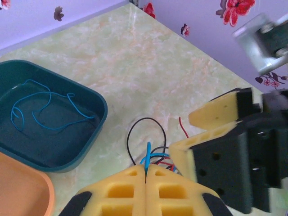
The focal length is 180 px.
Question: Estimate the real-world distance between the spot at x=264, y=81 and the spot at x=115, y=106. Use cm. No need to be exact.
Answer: ~48 centimeters.

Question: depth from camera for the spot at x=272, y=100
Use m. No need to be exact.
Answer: ~0.14 meters.

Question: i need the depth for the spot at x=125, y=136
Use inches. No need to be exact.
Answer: ~15 inches.

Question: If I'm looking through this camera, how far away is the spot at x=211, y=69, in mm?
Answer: ~533 millimeters.

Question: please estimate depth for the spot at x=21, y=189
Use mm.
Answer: ~291 millimeters.

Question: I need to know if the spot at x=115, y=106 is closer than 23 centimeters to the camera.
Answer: No.

